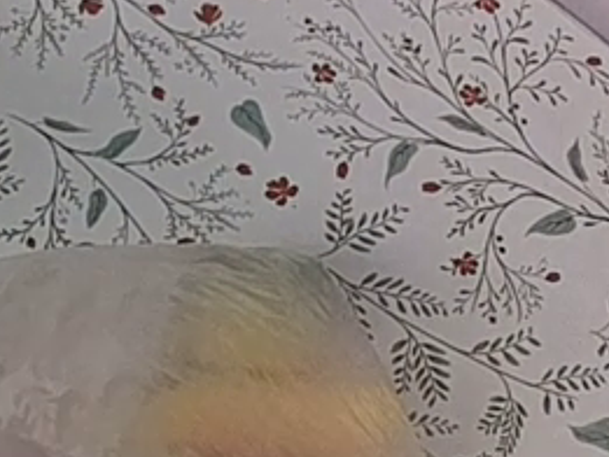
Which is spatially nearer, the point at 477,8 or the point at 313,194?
the point at 313,194

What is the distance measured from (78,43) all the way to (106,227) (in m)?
0.124

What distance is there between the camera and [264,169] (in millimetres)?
436

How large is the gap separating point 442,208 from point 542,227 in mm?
60

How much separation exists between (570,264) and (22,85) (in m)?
0.333

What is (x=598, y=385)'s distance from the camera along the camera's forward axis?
15.95 inches

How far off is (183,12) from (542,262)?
259mm

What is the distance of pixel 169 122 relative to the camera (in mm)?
442

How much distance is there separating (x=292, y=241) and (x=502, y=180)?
0.416 feet

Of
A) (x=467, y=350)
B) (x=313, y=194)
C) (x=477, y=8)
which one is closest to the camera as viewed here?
(x=467, y=350)

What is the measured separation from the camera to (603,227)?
0.441 metres

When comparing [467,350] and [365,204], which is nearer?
[467,350]

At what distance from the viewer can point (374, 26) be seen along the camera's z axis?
0.480 m

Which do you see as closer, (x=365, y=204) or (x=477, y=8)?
(x=365, y=204)

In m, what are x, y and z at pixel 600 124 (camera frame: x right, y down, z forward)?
(0.185, -0.061, 0.468)

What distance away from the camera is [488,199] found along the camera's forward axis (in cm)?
44.1

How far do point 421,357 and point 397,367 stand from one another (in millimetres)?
13

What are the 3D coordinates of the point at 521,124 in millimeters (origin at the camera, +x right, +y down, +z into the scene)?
(130, -60, 462)

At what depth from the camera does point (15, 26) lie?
46.1cm

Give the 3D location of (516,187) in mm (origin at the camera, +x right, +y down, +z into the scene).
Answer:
(122, -22, 445)

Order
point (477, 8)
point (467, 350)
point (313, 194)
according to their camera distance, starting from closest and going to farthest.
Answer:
point (467, 350), point (313, 194), point (477, 8)

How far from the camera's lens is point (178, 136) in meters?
0.439

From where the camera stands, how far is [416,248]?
0.425 m
